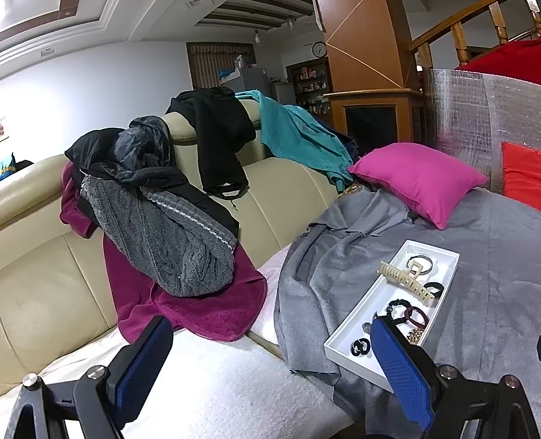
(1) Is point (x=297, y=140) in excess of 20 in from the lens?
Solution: yes
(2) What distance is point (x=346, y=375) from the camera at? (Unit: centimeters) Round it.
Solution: 35 cm
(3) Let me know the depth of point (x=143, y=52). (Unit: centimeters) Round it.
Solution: 321 cm
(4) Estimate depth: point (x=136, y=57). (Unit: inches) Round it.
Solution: 124 in
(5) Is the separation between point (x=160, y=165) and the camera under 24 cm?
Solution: no
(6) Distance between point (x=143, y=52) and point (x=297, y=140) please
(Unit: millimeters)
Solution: 3988 mm
